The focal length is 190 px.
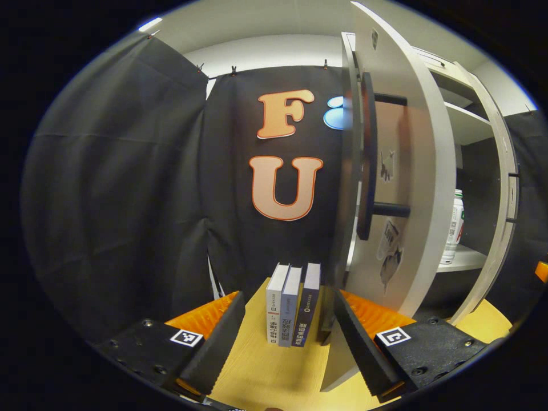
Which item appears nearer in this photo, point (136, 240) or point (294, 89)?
point (136, 240)

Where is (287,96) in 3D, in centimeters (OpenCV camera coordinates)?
(5.5, -61.4, 75.6)

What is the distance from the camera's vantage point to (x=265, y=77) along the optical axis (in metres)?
0.80

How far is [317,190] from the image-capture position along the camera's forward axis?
0.75 m

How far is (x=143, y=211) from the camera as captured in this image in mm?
520

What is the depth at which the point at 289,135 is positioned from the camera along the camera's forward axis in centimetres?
76.6

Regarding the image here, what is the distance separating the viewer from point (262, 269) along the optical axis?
2.831ft

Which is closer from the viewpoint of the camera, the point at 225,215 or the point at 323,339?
the point at 323,339

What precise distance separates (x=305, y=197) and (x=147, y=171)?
0.64m

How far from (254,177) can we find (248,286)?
64.8 centimetres

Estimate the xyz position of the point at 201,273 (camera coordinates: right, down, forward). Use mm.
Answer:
(-364, 371, 789)

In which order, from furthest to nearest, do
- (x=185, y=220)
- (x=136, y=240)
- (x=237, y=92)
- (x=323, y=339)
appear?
1. (x=237, y=92)
2. (x=185, y=220)
3. (x=136, y=240)
4. (x=323, y=339)

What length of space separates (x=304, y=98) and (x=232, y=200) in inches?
26.24

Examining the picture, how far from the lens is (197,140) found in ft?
2.57

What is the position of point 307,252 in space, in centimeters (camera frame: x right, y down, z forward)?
(14.9, 24.3, 79.2)

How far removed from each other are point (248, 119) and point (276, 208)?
1.734 ft

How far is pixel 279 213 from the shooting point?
803mm

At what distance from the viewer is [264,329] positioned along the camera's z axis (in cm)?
45.5

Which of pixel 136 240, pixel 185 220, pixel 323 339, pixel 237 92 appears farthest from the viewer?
pixel 237 92

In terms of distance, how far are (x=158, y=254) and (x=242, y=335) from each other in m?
0.45

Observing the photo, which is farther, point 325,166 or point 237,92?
point 237,92

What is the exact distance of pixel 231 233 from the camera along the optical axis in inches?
33.92

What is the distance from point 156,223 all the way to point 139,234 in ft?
0.31
